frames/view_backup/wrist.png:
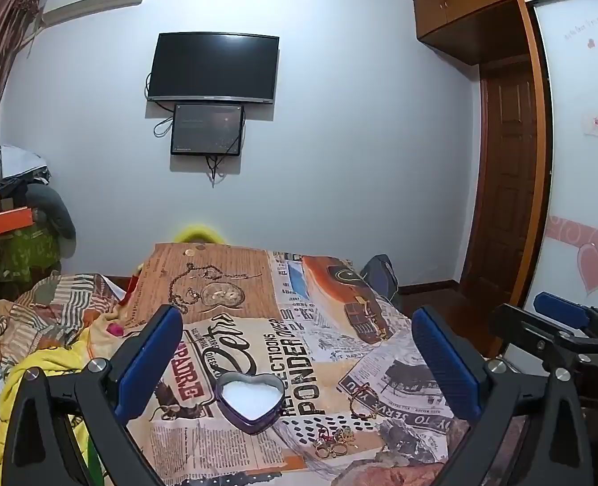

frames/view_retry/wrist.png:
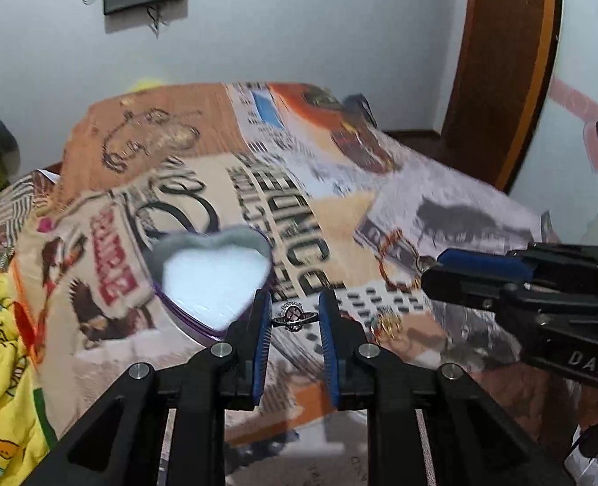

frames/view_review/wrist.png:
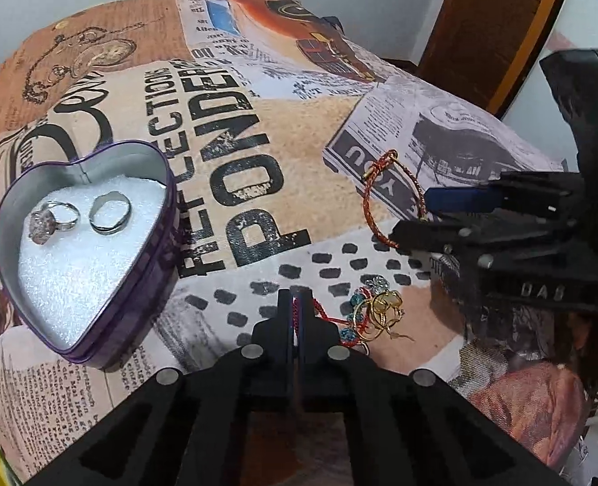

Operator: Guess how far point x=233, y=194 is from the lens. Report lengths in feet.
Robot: 0.5 feet
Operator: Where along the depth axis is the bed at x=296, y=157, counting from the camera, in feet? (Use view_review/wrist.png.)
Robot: 0.5 feet
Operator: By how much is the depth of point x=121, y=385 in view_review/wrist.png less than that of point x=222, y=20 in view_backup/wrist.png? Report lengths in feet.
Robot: 3.7 feet
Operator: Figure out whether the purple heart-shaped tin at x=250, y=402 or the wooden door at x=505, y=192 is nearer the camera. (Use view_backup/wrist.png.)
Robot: the purple heart-shaped tin
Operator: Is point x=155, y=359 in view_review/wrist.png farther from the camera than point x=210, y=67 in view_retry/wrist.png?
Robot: no
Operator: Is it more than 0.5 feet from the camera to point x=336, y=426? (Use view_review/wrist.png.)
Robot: no
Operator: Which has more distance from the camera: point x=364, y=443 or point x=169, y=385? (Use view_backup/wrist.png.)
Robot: point x=169, y=385
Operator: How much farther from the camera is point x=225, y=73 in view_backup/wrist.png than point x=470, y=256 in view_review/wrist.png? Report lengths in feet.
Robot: 3.8 feet
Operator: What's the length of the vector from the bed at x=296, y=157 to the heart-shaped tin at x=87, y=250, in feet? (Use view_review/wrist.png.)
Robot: 0.4 feet
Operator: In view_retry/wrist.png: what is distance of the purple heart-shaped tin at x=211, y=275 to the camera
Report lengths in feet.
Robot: 0.7 feet
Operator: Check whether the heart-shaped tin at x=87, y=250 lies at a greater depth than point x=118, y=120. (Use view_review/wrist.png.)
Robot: no
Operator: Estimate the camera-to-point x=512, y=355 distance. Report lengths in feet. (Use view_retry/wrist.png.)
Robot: 0.6 feet
